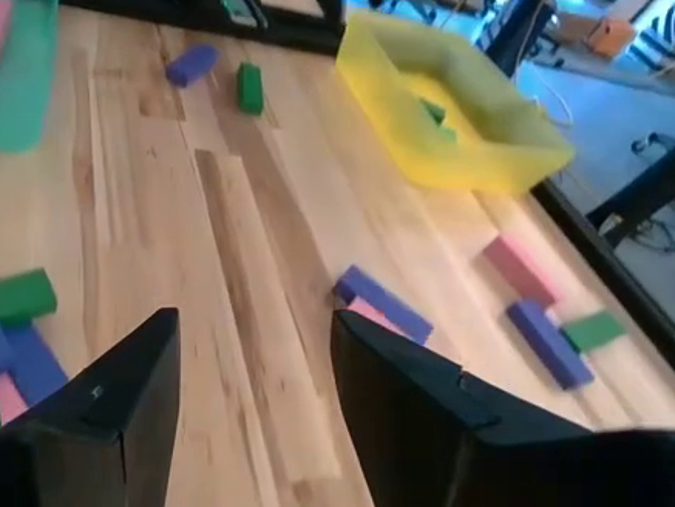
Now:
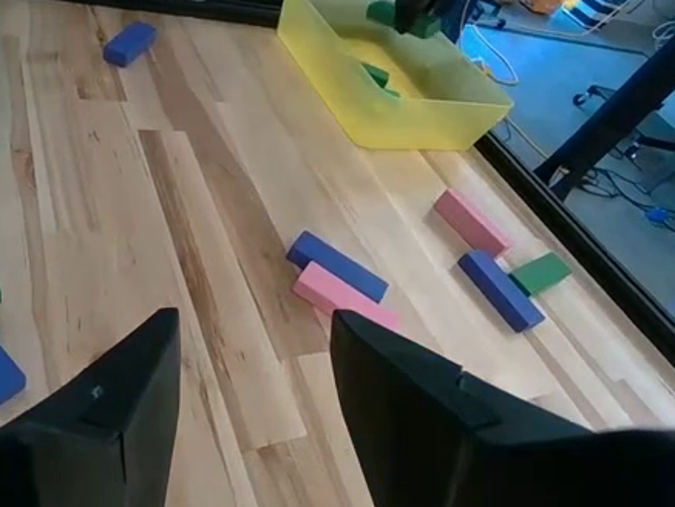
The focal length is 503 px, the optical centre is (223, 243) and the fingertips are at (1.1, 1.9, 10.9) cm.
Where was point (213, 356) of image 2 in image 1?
[254, 383]
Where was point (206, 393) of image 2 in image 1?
[244, 421]
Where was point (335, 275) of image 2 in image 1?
[380, 313]
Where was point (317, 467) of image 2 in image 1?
out of view
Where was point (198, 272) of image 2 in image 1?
[244, 297]
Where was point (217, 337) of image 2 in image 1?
[258, 364]
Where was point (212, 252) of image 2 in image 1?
[258, 278]
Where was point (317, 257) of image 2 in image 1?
[363, 292]
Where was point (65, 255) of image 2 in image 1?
[117, 269]
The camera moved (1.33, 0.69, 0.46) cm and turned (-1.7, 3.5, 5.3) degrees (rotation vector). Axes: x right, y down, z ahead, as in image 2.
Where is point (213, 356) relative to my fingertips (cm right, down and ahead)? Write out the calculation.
Same point in image 1: (254, 383)
Lens distortion: small
With the camera's turn undone = (254, 383) rotated by (1.7, -3.5, -5.3) degrees = (235, 365)
Disparity in x = 235 − 213 = 22 px
Pixels from centre = 235 − 223 = 12 px
Depth = (focal length × move right − pixels from centre × move ahead) ÷ disparity = (503 × 1.33 − 12 × 0.46) ÷ 22 = (668.99 − 5.52) ÷ 22 = 663.47 ÷ 22 = 30.2 cm
Right of the camera = (x − centre x) × depth ÷ focal length = (213 − 223) × 30.2 ÷ 503 = -0.6 cm
Down from the camera = (y − centre y) × depth ÷ focal length = (356 − 243) × 30.2 ÷ 503 = 6.8 cm
Offset = (right, down, depth) − fingertips = (-0.6, 6.8, 30.2) − (1.1, 1.9, 10.9) = (-1.7, 4.9, 19.3) cm
Is that point where the fingertips would close? no
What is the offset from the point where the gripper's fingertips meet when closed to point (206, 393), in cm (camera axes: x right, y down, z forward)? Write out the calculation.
Same point in image 1: (244, 421)
Lens distortion: small
With the camera's turn undone = (244, 421) rotated by (1.7, -3.5, -5.3) degrees = (229, 403)
Disparity in x = 229 − 206 = 23 px
Pixels from centre = 229 − 223 = 6 px
Depth = (focal length × move right − pixels from centre × move ahead) ÷ disparity = (503 × 1.33 − 6 × 0.46) ÷ 23 = (668.99 − 2.76) ÷ 23 = 666.23 ÷ 23 = 29.0 cm
Right of the camera = (x − centre x) × depth ÷ focal length = (206 − 223) × 29.0 ÷ 503 = -1.0 cm
Down from the camera = (y − centre y) × depth ÷ focal length = (393 − 243) × 29.0 ÷ 503 = 8.6 cm
Offset = (right, down, depth) − fingertips = (-1.0, 8.6, 29.0) − (1.1, 1.9, 10.9) = (-2.1, 6.7, 18.1) cm
Is that point where the fingertips would close? no
